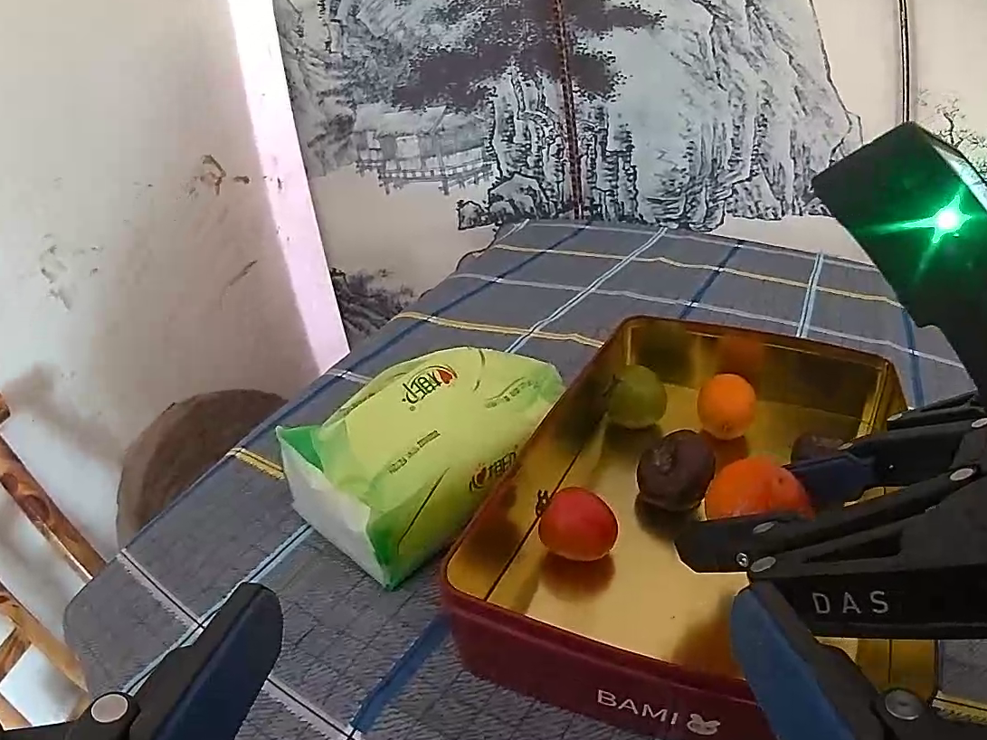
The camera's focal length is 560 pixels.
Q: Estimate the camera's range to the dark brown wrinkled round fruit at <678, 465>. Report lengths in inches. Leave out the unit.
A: 10.1
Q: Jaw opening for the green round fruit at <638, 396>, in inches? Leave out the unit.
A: 1.4
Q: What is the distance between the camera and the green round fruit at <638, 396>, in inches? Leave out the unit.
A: 12.1
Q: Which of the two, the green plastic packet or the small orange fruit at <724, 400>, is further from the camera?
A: small orange fruit
